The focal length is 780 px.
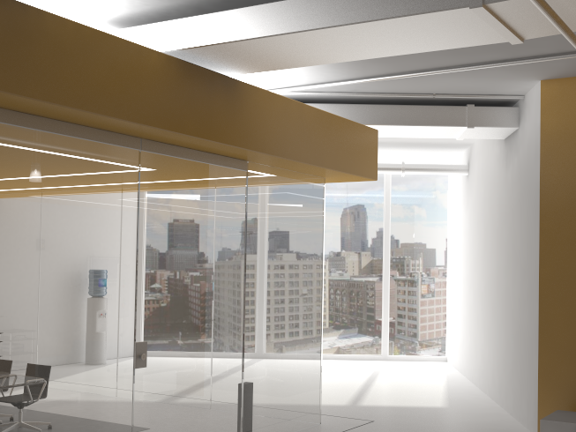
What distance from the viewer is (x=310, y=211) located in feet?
33.5

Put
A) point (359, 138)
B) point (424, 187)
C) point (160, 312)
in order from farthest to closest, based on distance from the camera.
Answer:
point (424, 187), point (359, 138), point (160, 312)

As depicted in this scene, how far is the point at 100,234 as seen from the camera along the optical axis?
7212 millimetres

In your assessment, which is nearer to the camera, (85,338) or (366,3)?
(366,3)

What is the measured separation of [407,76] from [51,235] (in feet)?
16.0

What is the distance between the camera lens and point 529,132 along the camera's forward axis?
1032cm

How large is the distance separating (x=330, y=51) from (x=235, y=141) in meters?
1.50

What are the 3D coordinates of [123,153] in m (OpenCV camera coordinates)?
(-1.53, -0.58, 7.47)

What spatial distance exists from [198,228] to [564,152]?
464 cm

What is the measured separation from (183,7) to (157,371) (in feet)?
11.6

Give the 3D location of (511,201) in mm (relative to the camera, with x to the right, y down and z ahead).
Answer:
(3280, -216, 11338)

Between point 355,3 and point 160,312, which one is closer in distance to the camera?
point 355,3

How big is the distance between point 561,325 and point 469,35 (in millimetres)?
4524

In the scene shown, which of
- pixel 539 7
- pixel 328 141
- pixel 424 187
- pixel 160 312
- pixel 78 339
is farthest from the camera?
pixel 424 187

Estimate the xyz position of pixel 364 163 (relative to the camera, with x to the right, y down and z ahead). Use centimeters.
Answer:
(103, -70, 1041)

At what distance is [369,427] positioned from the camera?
33.1 ft

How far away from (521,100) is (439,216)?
715 cm

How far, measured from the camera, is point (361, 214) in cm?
1790

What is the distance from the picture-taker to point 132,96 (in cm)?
688

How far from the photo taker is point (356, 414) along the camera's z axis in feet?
36.0

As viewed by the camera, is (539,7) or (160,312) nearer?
(539,7)

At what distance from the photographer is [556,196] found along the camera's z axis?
9.60m

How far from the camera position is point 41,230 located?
6.67 meters
